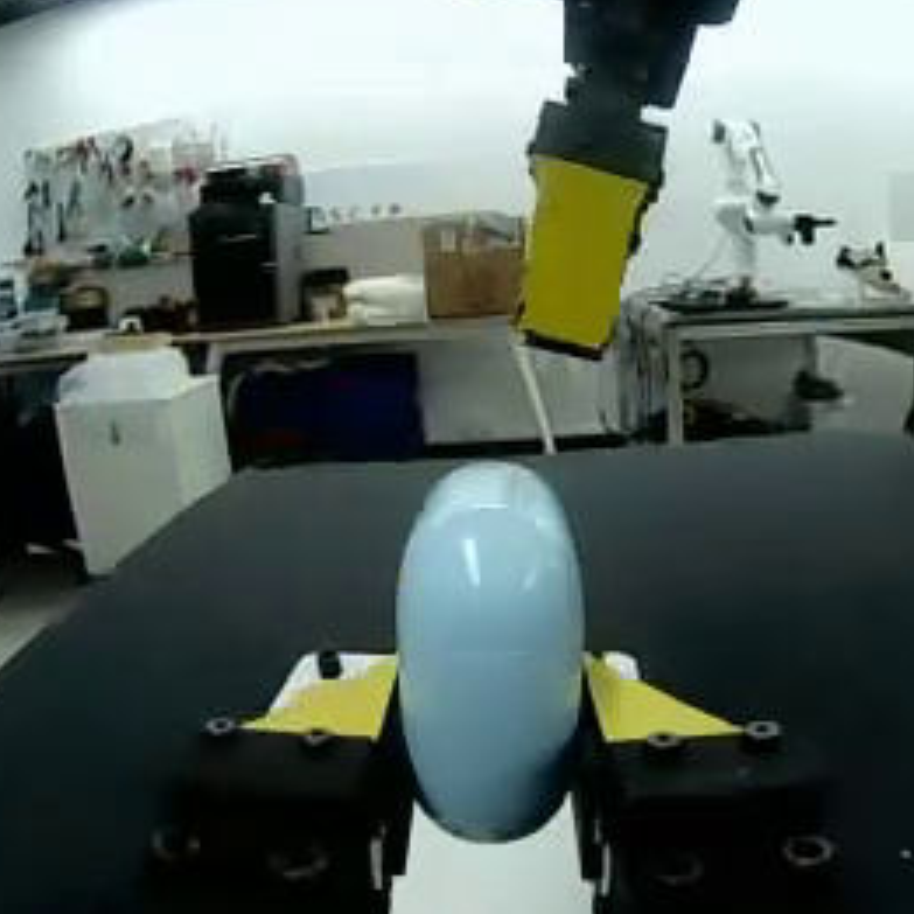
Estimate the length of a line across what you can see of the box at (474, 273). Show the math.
Physical size ≈ 34.8 cm
Opposite edges: (474, 215), (474, 316)
Size in pixels = 316 - 215 = 101 px
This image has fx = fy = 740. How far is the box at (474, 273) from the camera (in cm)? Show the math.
Depth = focal length · physical size / size in pixels = 740 · 34.8 / 101 = 255.0 cm
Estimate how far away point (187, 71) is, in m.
2.983
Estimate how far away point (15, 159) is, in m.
3.071
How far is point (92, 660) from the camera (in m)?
0.341
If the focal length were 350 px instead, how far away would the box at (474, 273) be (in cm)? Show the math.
Depth = focal length · physical size / size in pixels = 350 · 34.8 / 101 = 120.6 cm
